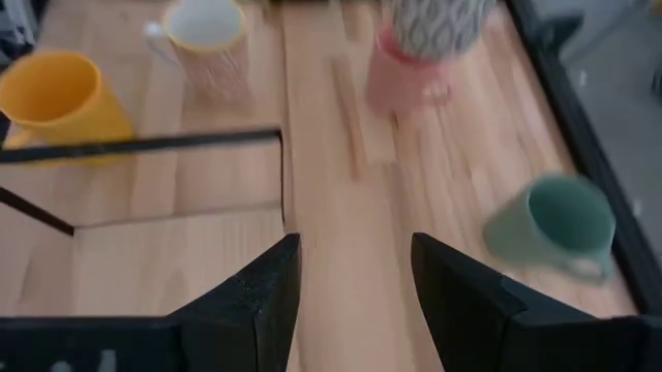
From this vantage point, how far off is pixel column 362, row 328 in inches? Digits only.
13.8
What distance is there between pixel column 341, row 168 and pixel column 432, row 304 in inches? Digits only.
13.3
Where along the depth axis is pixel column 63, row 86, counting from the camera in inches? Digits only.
13.9
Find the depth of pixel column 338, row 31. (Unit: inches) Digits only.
20.4
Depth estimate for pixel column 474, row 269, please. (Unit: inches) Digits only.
3.1
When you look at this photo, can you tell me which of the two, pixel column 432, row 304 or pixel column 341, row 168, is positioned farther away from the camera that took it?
pixel column 341, row 168
